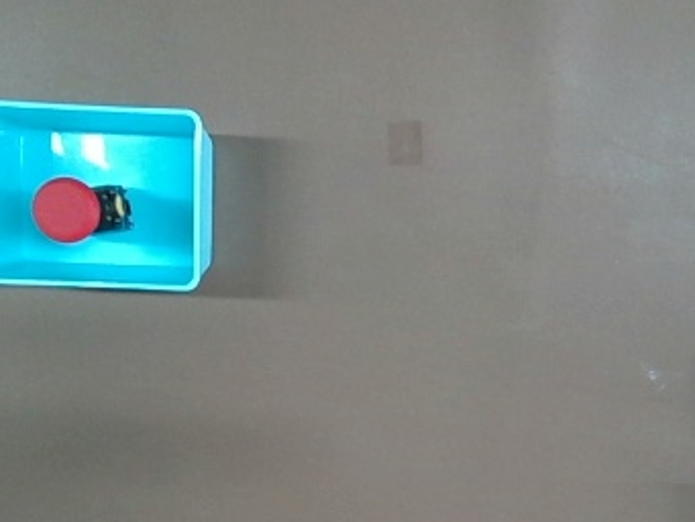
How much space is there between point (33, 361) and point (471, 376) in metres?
0.31

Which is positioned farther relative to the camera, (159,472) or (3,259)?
(159,472)

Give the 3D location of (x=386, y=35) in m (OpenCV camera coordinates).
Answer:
(0.027, -0.152, 0.547)

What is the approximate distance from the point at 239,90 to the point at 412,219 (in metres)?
0.15

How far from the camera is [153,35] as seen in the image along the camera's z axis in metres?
0.55

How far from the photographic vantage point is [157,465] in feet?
1.86

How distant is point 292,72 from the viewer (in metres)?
0.55

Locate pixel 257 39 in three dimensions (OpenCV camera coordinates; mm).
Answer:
(-59, -148, 550)

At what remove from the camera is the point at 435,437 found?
1.840 ft

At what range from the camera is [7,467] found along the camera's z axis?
0.57 m

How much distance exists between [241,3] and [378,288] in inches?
8.35

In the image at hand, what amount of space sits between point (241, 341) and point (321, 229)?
3.80 inches

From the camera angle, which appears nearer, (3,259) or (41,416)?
(3,259)

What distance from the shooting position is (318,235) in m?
0.56

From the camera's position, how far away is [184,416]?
22.22 inches

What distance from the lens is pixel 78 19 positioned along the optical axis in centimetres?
55.2

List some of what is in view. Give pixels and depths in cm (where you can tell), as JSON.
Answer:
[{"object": "cyan box", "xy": [184, 241]}, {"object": "red button", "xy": [62, 209], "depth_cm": 48.0}]
